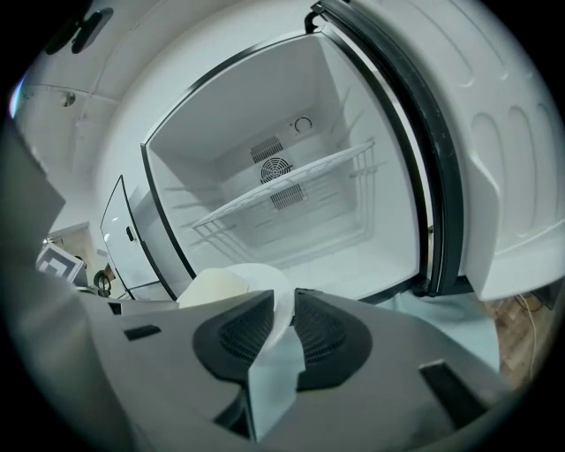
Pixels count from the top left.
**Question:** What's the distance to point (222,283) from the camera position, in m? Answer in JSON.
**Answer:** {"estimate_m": 0.128}

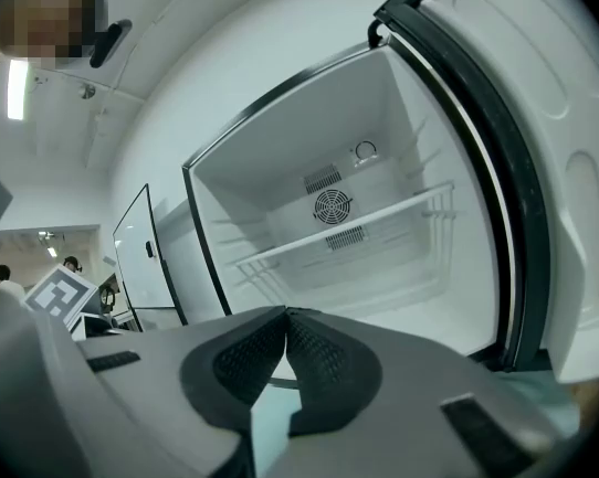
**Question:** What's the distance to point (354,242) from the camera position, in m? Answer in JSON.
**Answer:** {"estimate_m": 0.380}

